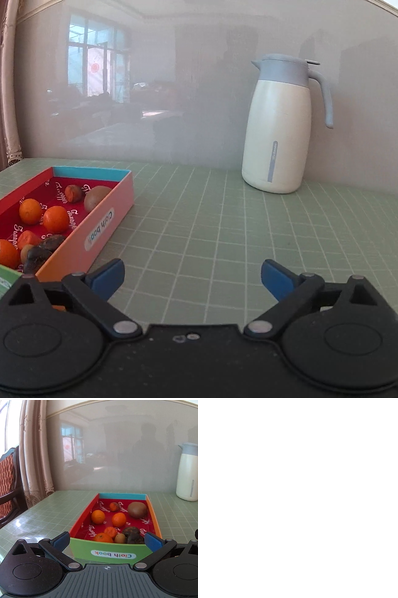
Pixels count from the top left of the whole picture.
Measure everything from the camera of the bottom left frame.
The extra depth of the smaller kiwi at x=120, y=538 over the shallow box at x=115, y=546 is 0.054 m.
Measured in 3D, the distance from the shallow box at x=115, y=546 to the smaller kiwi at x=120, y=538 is 0.057 m.
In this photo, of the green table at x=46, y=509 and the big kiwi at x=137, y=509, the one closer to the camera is the big kiwi.
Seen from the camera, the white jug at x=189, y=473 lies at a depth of 0.358 m.
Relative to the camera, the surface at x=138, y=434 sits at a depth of 0.479 m.
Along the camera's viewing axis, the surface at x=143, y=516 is 0.310 m out.
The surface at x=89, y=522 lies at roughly 0.302 m from the camera.
